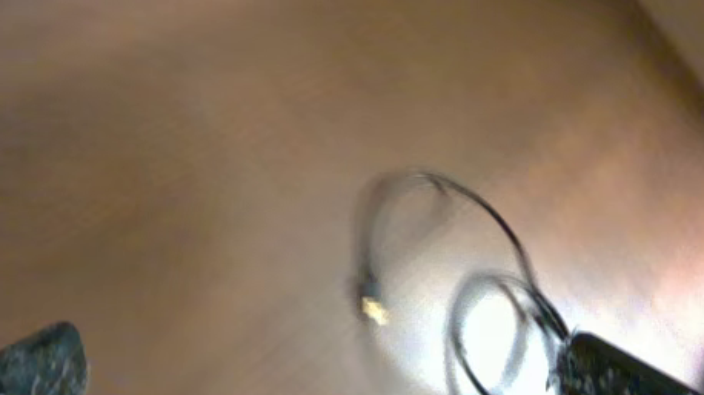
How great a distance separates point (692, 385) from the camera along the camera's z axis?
547mm

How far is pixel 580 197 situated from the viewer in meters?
0.561

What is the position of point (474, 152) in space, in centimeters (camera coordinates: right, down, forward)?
(12.2, -4.5, 50.7)

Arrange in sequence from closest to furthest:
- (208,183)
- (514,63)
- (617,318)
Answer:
(208,183)
(617,318)
(514,63)

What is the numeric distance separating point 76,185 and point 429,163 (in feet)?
0.980

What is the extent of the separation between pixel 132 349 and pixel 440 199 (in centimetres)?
28.5

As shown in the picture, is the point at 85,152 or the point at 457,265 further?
the point at 457,265

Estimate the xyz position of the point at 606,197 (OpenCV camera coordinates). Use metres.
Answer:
(0.291, 0.000, 0.581)

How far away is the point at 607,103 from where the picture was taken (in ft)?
2.120

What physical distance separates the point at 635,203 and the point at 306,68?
0.429 m

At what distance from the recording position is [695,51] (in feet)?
2.477

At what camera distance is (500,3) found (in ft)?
2.003

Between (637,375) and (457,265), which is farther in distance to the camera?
(457,265)

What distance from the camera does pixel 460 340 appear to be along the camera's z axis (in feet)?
1.406

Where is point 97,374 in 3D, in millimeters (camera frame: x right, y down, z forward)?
(-155, 108, 300)

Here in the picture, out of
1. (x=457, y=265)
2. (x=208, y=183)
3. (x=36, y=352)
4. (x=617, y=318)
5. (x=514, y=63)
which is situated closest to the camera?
(x=36, y=352)

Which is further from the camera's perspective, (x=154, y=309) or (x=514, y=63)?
(x=514, y=63)

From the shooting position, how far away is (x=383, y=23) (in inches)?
19.96

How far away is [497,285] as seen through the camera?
46.6 centimetres

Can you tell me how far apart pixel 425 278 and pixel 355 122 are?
151mm

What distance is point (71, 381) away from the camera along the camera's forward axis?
89mm

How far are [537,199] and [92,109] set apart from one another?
42.4 centimetres

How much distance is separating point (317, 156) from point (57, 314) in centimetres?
22.1
